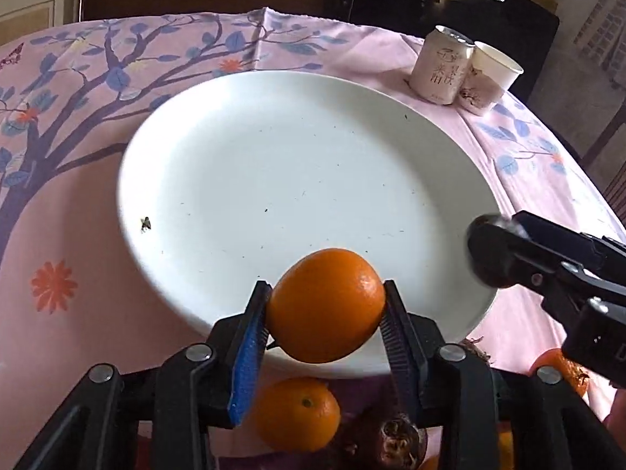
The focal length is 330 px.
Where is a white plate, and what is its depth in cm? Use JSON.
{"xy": [254, 171], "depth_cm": 22.8}
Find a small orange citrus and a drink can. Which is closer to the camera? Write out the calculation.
Small orange citrus: pixel (327, 302), depth ~ 9.6 cm
Drink can: pixel (441, 66), depth ~ 35.1 cm
Compare the depths: 9.6 < 35.1
Answer: small orange citrus
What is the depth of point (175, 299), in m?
0.125
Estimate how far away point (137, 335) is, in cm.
14.1
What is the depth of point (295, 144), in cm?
25.7
